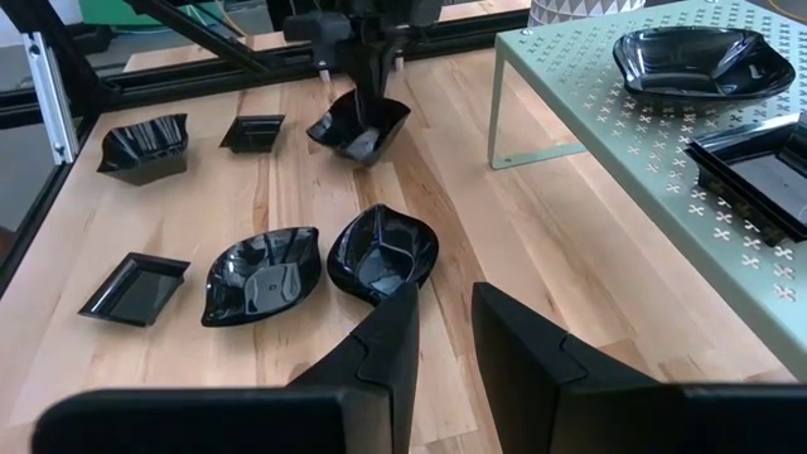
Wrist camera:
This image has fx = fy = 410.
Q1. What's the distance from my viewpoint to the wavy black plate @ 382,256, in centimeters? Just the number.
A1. 34

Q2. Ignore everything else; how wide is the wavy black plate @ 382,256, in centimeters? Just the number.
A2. 8

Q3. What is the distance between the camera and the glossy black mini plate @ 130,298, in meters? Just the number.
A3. 0.33

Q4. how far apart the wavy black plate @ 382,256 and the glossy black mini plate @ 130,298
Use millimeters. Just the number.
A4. 209

